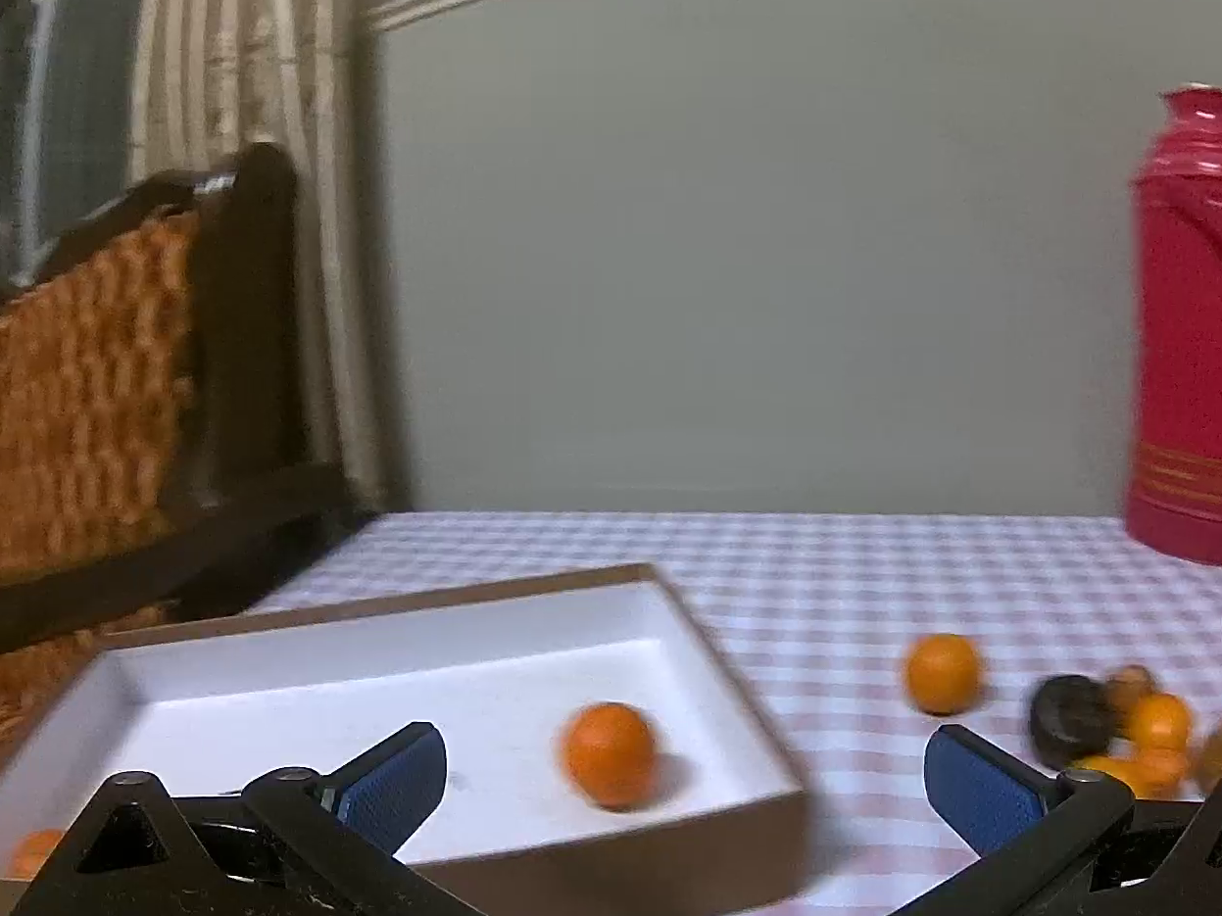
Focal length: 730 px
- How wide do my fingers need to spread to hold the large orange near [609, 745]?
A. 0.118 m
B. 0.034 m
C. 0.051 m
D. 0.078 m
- B.
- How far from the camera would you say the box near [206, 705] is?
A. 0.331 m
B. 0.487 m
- A.
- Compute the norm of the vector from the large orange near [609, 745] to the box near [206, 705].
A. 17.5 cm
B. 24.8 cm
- B.
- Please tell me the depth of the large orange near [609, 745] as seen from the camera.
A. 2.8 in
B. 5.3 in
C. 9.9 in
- C.
